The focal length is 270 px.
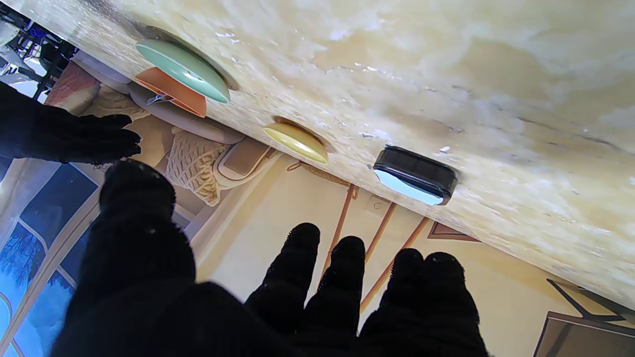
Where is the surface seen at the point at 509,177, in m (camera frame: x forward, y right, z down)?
(0.179, 0.130, -0.004)

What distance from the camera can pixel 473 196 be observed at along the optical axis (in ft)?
0.841

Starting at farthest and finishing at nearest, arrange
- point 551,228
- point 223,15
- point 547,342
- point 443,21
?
point 547,342, point 551,228, point 223,15, point 443,21

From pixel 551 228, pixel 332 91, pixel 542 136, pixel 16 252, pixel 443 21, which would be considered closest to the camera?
pixel 443 21

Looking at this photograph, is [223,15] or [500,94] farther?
[223,15]

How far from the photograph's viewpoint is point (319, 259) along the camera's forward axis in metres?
0.601

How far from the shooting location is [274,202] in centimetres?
67.8

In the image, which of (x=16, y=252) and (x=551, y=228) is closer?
(x=551, y=228)

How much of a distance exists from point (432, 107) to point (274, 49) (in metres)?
0.101

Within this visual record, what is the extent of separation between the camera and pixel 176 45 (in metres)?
0.253

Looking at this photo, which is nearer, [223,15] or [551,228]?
[223,15]

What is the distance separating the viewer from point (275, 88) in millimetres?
240

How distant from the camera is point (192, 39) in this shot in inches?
8.83

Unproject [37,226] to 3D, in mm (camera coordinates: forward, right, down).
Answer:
(740, -771, 121)

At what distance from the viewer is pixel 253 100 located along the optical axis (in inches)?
12.73

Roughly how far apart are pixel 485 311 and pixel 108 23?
2.262 feet

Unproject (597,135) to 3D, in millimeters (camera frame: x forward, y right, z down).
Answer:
(103, 110, -19)

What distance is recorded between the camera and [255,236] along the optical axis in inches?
25.60

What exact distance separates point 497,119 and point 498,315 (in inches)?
18.59

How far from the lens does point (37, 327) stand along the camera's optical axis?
2.081 ft

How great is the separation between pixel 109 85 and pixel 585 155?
1189mm

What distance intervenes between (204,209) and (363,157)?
0.510 metres

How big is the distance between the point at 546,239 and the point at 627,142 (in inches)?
8.69
